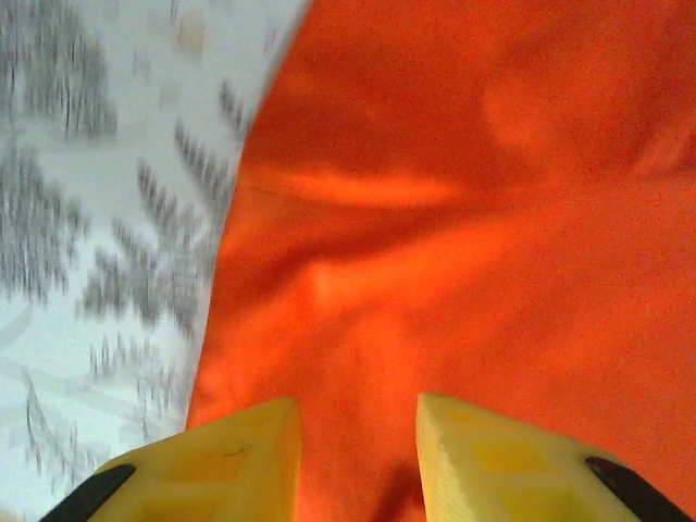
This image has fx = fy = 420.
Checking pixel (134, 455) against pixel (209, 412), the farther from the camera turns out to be pixel (209, 412).
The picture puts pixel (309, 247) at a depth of 149 millimetres.
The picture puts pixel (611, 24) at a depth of 150 millimetres.
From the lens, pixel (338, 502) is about 165 millimetres away.
